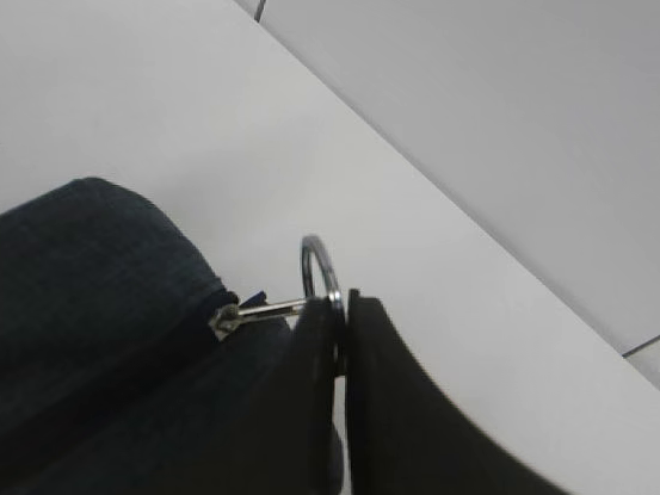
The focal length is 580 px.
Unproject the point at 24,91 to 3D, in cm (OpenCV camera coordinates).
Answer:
(-19.7, -10.1, 38.2)

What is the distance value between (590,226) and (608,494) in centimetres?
17.2

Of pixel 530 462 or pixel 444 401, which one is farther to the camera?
pixel 530 462

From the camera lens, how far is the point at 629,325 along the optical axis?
1.378 ft

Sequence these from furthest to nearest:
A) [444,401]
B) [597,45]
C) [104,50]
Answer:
1. [104,50]
2. [597,45]
3. [444,401]

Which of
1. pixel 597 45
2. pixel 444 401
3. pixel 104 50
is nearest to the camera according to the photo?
pixel 444 401

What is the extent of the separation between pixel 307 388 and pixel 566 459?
1.156 feet

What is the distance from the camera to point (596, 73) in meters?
0.339

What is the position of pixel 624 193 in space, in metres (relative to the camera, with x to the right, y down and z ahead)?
(0.188, -0.034, 0.369)

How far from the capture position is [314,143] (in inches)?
17.57

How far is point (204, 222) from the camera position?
14.87 inches

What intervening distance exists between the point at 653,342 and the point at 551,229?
4.17 inches

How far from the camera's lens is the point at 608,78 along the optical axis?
1.102 feet

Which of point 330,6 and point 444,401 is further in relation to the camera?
point 330,6

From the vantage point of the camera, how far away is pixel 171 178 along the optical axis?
38.7 cm

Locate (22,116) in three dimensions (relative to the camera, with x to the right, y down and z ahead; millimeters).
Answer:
(-193, -83, 372)

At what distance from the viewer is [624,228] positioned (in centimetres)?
38.1

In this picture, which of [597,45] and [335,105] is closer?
[597,45]

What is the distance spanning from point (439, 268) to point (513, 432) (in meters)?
0.118

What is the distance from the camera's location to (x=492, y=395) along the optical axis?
1.264ft

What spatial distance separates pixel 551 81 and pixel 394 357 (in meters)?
0.319

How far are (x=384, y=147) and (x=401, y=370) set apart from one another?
39.6 cm

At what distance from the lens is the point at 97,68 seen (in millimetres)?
412
